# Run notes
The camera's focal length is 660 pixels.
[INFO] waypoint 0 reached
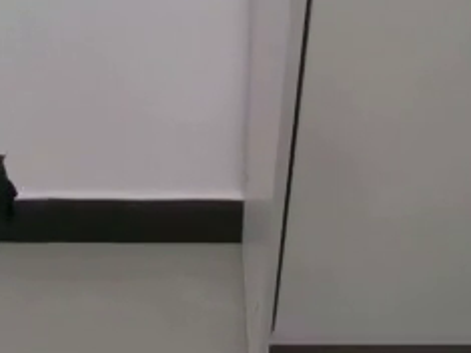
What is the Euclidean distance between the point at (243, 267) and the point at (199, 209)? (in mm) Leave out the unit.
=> 85
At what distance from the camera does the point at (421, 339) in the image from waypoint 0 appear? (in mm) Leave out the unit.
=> 555
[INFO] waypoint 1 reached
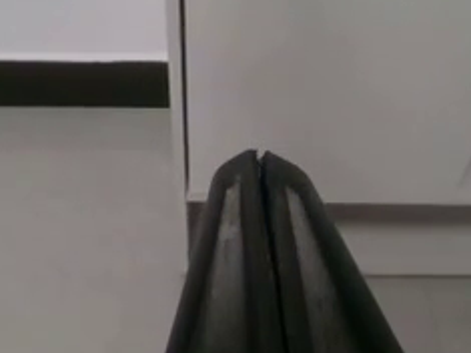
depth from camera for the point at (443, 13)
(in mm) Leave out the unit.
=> 422
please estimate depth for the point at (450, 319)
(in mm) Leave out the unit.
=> 648
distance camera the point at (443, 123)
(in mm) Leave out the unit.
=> 498
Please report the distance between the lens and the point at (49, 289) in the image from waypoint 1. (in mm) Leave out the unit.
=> 635
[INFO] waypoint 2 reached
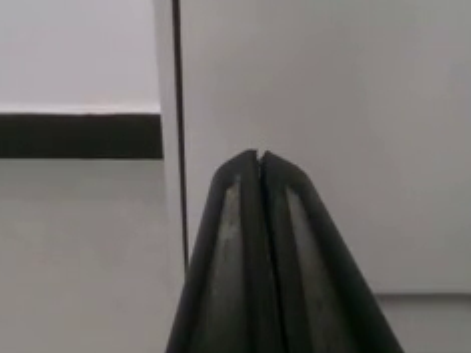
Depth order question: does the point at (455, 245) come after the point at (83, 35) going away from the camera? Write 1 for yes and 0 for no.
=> 0
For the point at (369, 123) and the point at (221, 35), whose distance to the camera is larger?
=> point at (369, 123)
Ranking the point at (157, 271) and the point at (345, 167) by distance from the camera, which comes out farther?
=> point at (157, 271)
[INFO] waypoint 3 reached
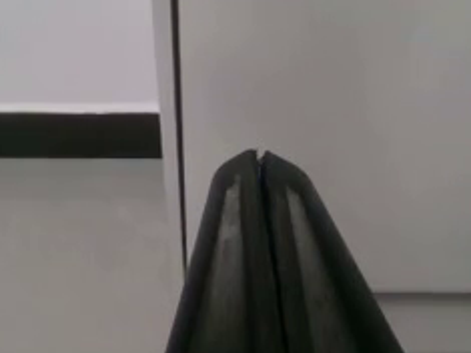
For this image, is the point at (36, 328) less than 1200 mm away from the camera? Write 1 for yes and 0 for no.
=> 1
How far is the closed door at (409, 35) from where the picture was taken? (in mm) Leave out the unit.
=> 311
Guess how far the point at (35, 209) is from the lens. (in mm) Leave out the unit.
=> 671
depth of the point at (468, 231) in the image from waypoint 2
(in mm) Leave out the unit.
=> 437
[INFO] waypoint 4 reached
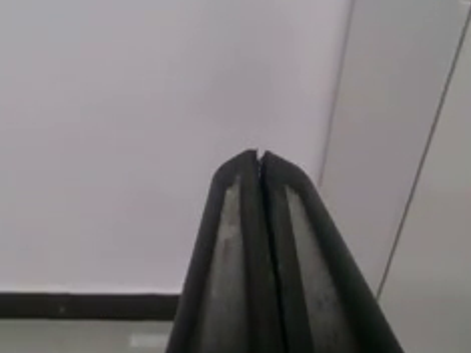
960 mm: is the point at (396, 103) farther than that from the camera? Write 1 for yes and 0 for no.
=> 0
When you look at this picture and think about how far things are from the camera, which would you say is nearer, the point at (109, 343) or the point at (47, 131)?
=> point at (47, 131)
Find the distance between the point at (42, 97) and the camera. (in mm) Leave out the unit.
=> 732
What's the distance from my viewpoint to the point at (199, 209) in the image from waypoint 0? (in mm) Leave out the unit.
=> 752
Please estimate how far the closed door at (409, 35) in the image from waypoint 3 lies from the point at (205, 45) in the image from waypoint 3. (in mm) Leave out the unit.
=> 96
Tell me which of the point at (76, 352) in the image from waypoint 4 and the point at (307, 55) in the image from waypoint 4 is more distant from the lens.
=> point at (76, 352) in the image from waypoint 4
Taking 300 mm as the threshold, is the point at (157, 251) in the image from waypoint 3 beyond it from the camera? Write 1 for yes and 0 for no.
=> 1
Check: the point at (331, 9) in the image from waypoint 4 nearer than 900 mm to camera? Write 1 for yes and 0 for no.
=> 1
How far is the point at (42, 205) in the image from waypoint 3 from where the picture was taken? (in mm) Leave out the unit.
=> 674
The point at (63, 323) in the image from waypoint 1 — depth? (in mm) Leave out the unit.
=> 615
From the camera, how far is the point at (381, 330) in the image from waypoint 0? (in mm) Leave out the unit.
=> 542
